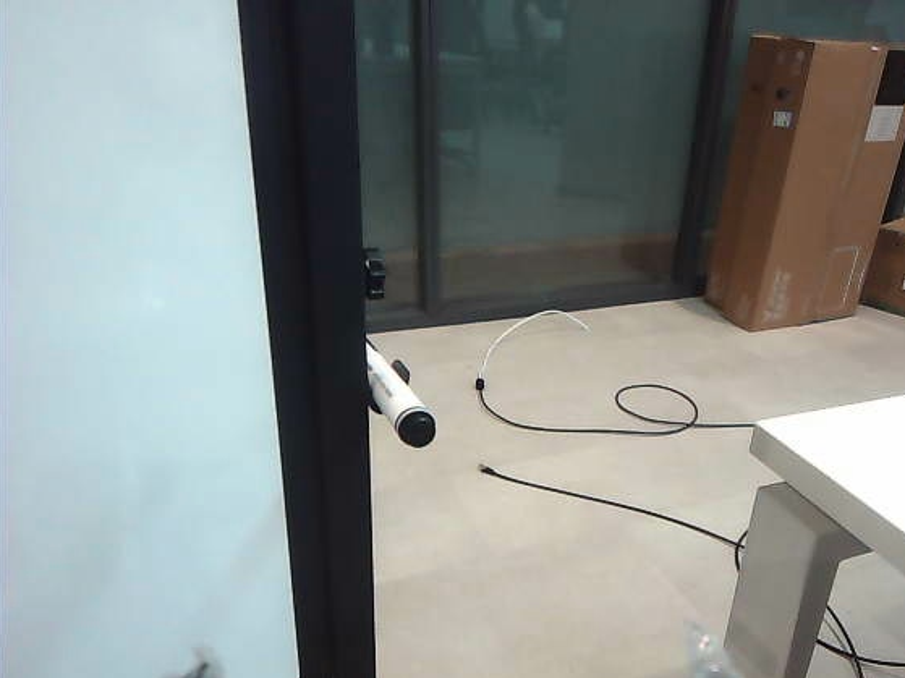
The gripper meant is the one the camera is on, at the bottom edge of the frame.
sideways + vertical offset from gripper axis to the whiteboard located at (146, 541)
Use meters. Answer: 0.155 m left, 0.139 m down
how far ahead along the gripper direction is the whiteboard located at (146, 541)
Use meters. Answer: roughly 0.168 m
